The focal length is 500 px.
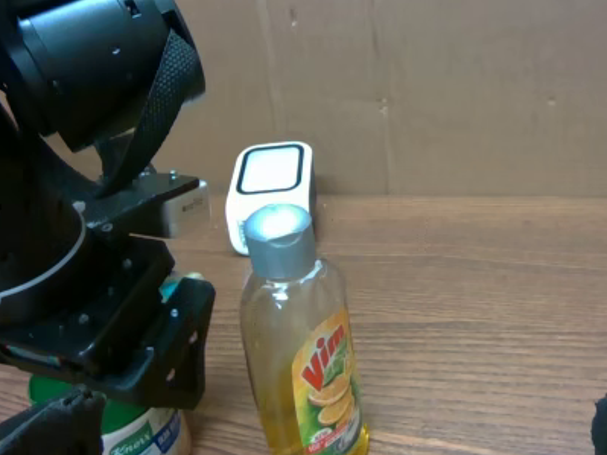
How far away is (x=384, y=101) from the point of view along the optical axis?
1.928 ft

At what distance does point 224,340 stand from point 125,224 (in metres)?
0.212

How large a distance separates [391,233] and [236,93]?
284 mm

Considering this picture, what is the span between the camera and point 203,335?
10.35 inches

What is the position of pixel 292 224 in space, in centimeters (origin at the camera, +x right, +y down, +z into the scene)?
(-0.4, -0.1, 22.2)

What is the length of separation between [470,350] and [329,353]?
166 mm

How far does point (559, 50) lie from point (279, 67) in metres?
0.324

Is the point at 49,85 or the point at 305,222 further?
the point at 305,222

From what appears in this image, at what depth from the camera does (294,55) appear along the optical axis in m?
0.606

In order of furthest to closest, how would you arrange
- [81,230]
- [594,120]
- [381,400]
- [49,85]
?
[594,120]
[381,400]
[81,230]
[49,85]

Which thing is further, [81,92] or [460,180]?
[460,180]

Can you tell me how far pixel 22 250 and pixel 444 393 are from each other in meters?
0.258

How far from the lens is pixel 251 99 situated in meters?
0.655

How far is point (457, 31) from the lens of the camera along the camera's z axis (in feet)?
1.711

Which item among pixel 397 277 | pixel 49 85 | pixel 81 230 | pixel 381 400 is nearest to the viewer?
pixel 49 85

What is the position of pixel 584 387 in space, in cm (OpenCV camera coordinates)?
(18.5, 10.5, 30.3)

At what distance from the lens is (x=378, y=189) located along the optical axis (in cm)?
64.5

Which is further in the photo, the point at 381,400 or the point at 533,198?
the point at 533,198

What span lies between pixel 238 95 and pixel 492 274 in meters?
0.403

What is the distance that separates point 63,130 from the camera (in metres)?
0.182

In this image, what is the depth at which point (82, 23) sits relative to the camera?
0.570ft

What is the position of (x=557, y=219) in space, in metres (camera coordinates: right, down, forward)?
(0.278, -0.008, 0.511)

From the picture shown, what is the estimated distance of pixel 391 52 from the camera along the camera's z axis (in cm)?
55.9
